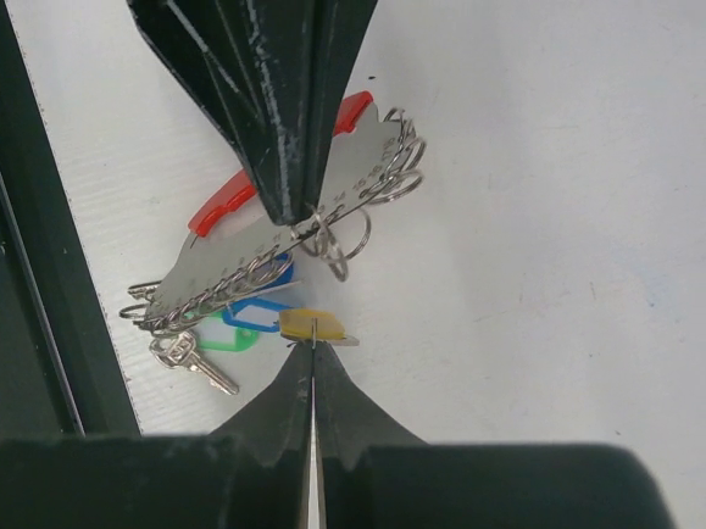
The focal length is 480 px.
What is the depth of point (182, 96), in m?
0.26
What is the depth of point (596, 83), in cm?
27.1
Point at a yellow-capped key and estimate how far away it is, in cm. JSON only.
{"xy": [300, 323], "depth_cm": 15.6}
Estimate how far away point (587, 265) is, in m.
0.27
